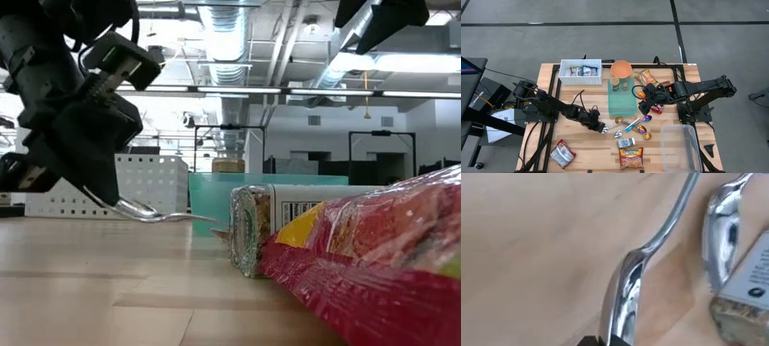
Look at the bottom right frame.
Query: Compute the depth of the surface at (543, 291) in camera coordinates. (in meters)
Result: 0.124 meters
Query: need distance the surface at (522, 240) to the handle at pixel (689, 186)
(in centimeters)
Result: 9.4 centimeters
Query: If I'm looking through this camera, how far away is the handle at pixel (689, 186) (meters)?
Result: 0.169 meters
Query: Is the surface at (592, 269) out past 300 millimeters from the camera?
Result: no
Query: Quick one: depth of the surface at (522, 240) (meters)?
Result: 0.114 meters
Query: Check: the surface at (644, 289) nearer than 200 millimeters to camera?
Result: yes
